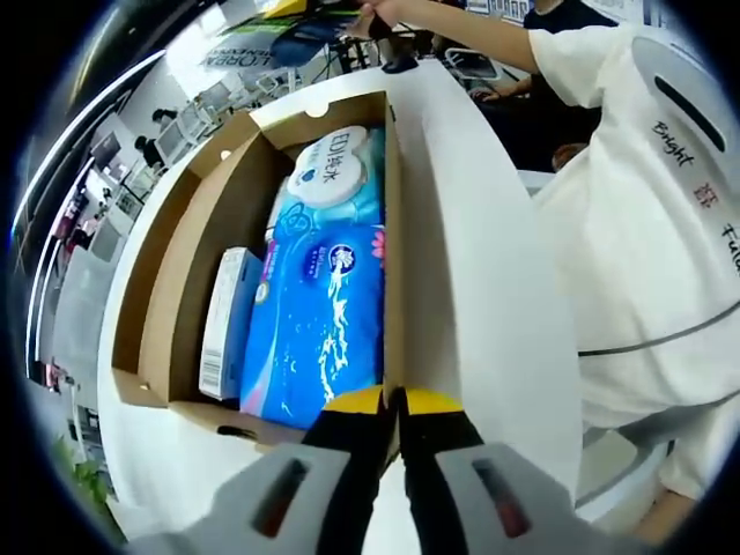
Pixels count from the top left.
Q1. Is it more than 11 in from the camera to the spot at pixel (441, 287)? Answer yes or no.
A1. No

Q2. Give the depth of the spot at pixel (293, 246) relative to the camera.
A2. ~6.5 in

Q3. Is it the spot at pixel (422, 158) or the spot at pixel (269, 332) that's closer to the camera?
A3. The spot at pixel (269, 332)

Q4. Range to the spot at pixel (296, 446)?
A4. ~2.5 in

Q5. From where this photo was taken, how far away is the spot at pixel (563, 402)?
A5. ~5.3 in

Q6. Report the point-to-point distance between the spot at pixel (441, 287) and the spot at pixel (293, 246).
A6. ~4.7 in

